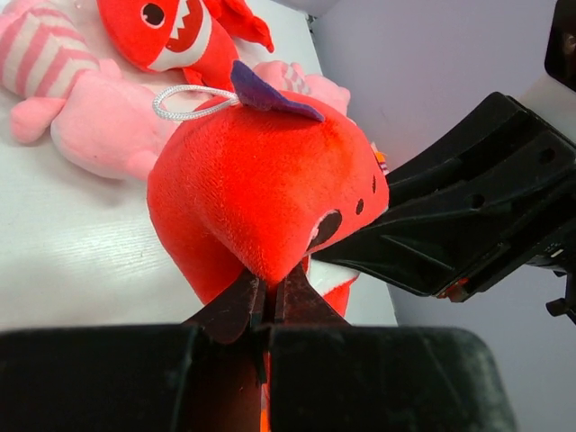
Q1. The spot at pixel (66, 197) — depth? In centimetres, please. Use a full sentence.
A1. In camera coordinates, the spot at pixel (66, 197) has a depth of 34.5 centimetres.

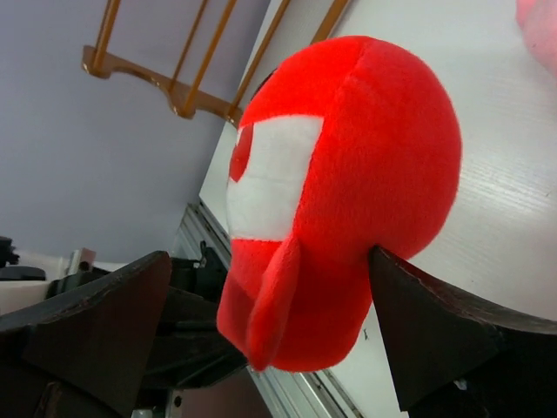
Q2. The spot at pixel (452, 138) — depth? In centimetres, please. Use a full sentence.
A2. In camera coordinates, the spot at pixel (452, 138) has a depth of 14.2 centimetres.

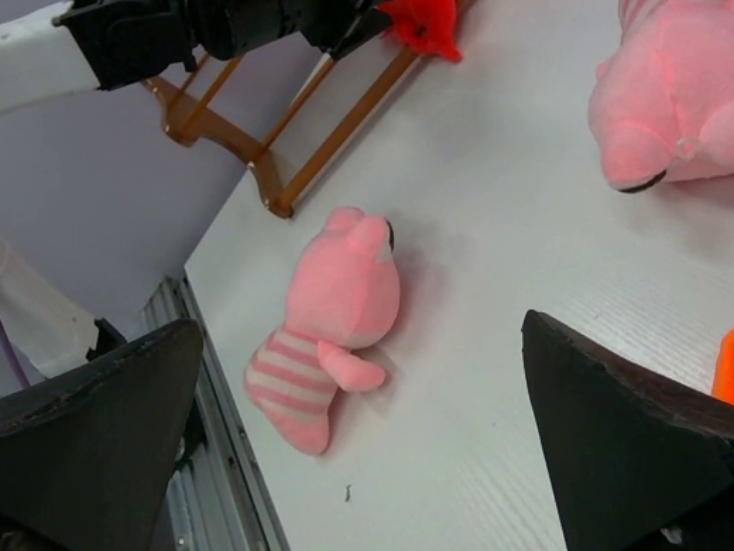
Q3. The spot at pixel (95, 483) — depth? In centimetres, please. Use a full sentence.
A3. In camera coordinates, the spot at pixel (95, 483) has a depth of 9.5 centimetres.

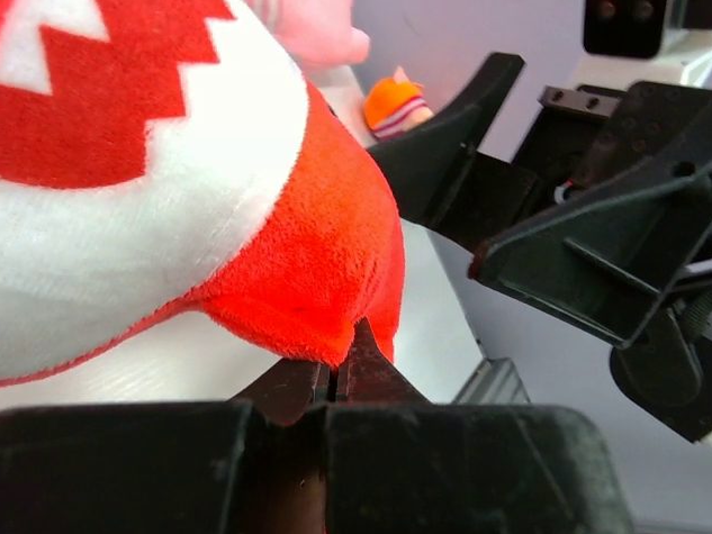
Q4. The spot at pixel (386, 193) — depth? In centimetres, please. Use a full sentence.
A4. In camera coordinates, the spot at pixel (386, 193) has a depth of 12.4 centimetres.

